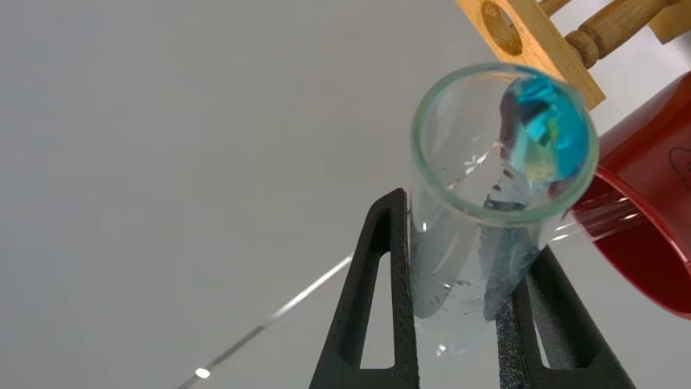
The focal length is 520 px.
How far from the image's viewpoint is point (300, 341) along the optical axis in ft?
1.326

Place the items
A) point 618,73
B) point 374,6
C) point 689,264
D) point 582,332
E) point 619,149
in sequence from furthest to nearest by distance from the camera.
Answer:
point 374,6
point 618,73
point 619,149
point 689,264
point 582,332

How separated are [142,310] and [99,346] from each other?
0.044 m

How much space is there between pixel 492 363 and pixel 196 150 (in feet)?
0.924

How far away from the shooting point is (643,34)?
0.261 meters

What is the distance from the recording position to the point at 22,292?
0.416 meters

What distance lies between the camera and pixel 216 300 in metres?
0.408

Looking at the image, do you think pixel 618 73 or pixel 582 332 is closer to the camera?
pixel 582 332

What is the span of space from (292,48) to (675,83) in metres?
0.271

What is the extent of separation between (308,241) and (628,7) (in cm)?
27.7

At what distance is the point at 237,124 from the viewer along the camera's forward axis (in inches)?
15.92

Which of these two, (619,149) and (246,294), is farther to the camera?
(246,294)

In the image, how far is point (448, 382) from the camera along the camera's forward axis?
1.299 ft

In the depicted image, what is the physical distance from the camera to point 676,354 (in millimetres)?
385

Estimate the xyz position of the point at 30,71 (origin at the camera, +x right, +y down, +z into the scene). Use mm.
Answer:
(-229, -89, 413)

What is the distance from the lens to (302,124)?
40.1cm

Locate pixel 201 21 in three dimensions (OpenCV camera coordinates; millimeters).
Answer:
(-104, -127, 405)

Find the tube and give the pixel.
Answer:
(493, 151)
